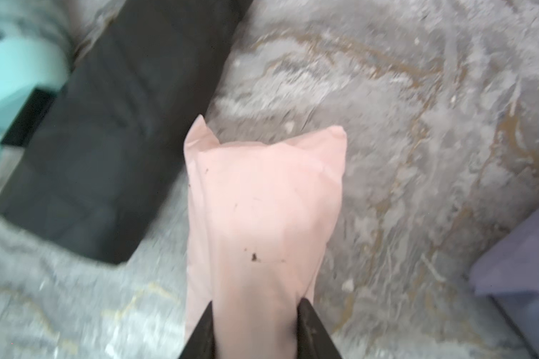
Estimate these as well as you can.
the black umbrella at 124,114 left/right of gripper	Left.
fingertips to the black umbrella at 124,114 along approach axis	41 millimetres.
